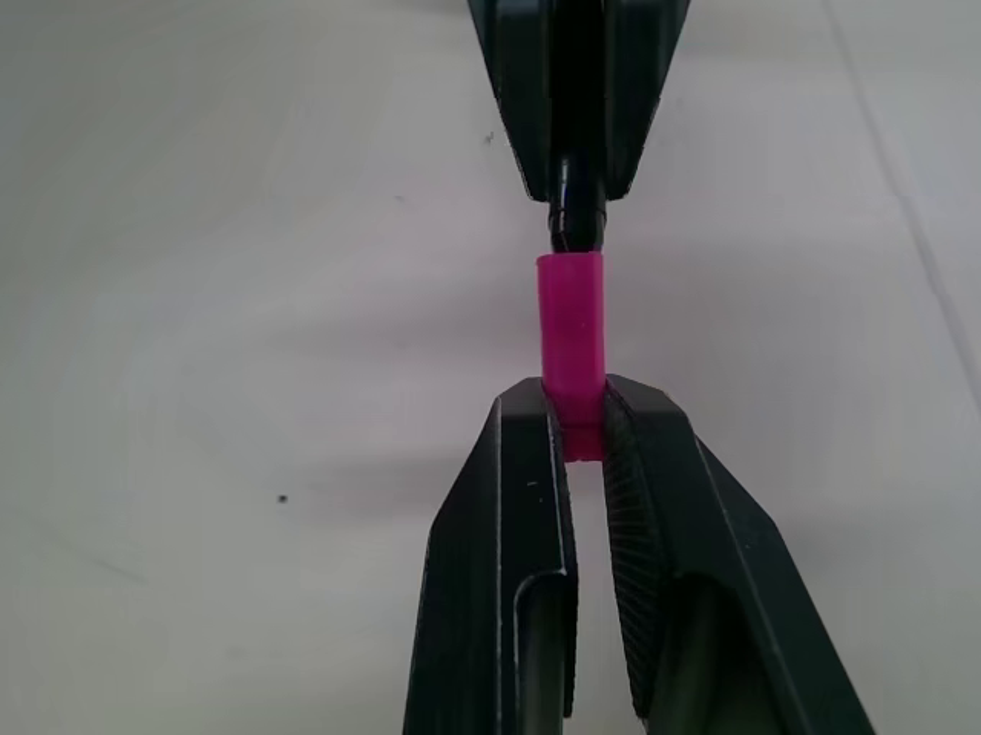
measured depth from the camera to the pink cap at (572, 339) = 4 in
